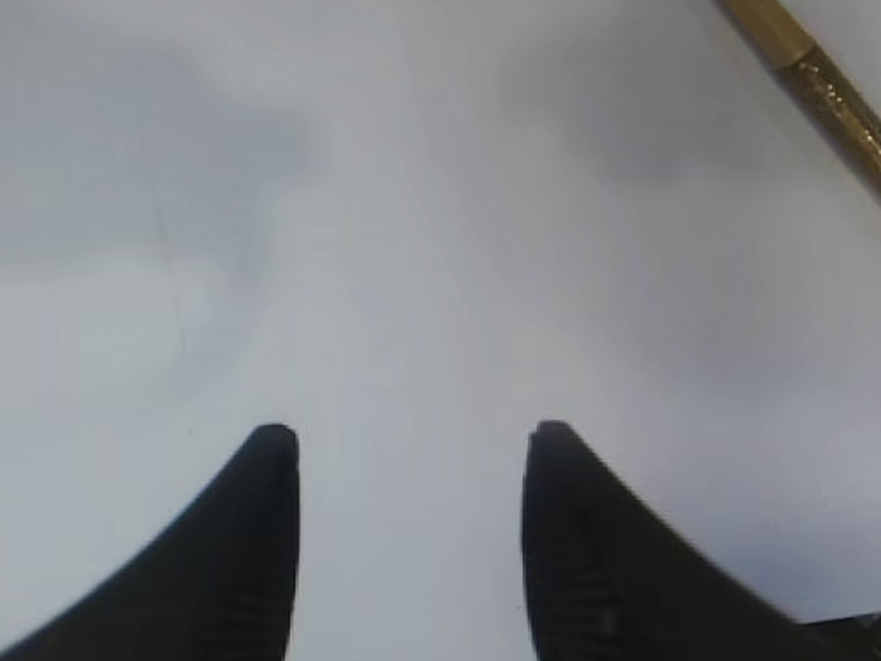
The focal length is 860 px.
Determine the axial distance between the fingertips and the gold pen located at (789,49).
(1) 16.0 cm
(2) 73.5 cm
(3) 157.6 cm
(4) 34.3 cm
1
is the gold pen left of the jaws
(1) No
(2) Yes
1
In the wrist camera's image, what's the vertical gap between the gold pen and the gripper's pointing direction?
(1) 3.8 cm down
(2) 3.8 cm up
2
